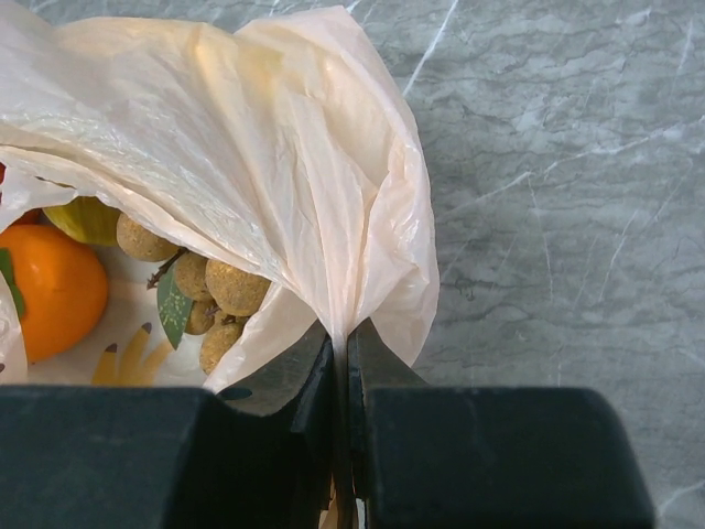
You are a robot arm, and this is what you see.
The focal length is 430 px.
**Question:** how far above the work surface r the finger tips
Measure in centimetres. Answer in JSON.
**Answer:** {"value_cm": 9}

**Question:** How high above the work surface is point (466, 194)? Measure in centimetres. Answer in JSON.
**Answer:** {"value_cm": 0}

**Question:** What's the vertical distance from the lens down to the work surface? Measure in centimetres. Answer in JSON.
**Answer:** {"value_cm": 24}

